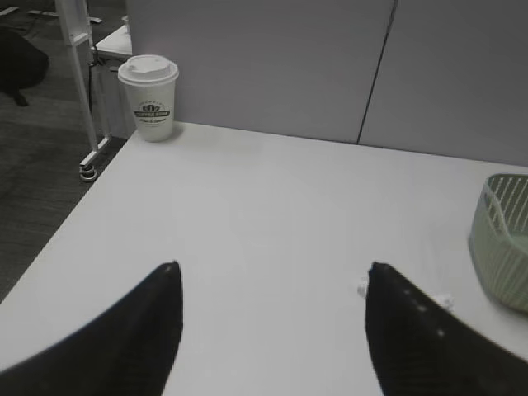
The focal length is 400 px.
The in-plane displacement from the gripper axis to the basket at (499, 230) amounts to 26.4 centimeters to the right and 14.0 centimeters down.
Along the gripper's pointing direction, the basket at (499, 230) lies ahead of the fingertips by 32.3 centimeters.
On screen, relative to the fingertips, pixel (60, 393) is lower.
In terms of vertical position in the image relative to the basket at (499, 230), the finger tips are further down.
